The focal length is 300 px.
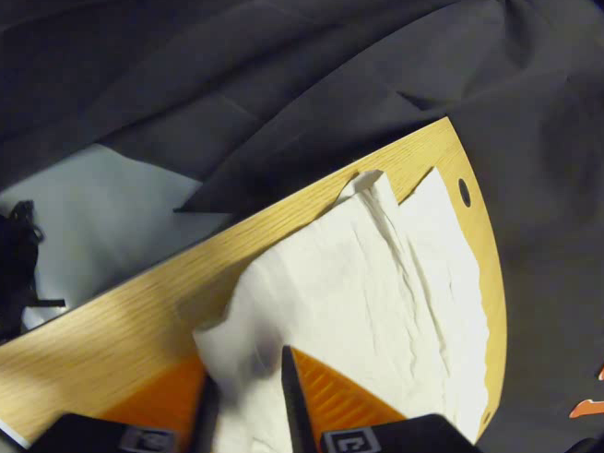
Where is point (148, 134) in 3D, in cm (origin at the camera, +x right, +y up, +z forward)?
(-40.9, 29.2, 69.1)

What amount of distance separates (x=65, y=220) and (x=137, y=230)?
0.225 metres

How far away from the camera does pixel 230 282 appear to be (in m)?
0.158

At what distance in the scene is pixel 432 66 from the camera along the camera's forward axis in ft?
1.394

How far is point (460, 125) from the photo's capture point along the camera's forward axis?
54.1cm

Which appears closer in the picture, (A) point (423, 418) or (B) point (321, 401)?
(A) point (423, 418)

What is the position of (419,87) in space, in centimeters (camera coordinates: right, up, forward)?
(22.9, 28.8, 46.3)

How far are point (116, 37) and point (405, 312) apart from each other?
0.530m

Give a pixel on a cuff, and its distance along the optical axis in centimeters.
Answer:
[242, 353], 14.0 centimeters

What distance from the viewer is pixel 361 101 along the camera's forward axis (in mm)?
499

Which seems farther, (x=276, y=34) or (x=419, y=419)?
(x=276, y=34)

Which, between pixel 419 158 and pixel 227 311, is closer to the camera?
pixel 227 311

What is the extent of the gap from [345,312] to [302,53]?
1.657 feet

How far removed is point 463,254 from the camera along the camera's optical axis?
38.9cm

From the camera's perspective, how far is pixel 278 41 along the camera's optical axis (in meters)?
0.420

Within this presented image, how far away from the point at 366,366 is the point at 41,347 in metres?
0.227

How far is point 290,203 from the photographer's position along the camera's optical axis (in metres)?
0.198

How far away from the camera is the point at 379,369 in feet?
0.741
